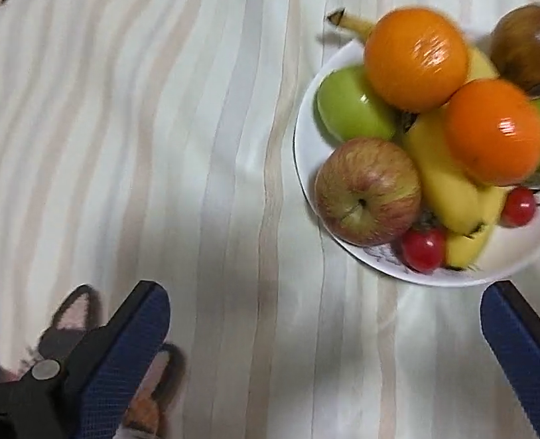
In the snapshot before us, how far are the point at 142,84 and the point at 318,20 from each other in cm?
13.8

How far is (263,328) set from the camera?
23.5cm

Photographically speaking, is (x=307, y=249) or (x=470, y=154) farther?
(x=307, y=249)

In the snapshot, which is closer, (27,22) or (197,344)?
(197,344)

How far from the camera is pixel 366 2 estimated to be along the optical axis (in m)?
0.28

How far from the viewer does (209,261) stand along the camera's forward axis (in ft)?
0.80

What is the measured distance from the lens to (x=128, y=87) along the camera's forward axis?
0.27 meters

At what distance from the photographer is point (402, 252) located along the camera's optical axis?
242 millimetres

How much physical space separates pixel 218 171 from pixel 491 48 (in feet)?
0.66

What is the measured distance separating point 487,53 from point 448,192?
0.372 feet

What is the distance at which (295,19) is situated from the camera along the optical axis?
0.28m

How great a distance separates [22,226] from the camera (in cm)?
26.1

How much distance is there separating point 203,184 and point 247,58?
10.0cm

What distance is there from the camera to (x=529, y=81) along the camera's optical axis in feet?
0.70

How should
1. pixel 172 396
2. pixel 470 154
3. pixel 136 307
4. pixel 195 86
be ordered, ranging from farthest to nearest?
pixel 195 86 > pixel 172 396 > pixel 470 154 > pixel 136 307

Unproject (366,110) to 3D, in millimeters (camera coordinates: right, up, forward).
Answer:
(60, 67, 240)

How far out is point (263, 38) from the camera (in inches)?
10.87

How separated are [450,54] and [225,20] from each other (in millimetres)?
174

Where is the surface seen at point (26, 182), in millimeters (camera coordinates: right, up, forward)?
(-187, 21, 269)

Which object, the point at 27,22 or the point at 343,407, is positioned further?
the point at 27,22

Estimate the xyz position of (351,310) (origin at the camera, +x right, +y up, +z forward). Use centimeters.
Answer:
(4.9, -5.7, 24.2)

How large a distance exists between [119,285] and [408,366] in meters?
0.19

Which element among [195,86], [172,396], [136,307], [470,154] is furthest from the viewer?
[195,86]
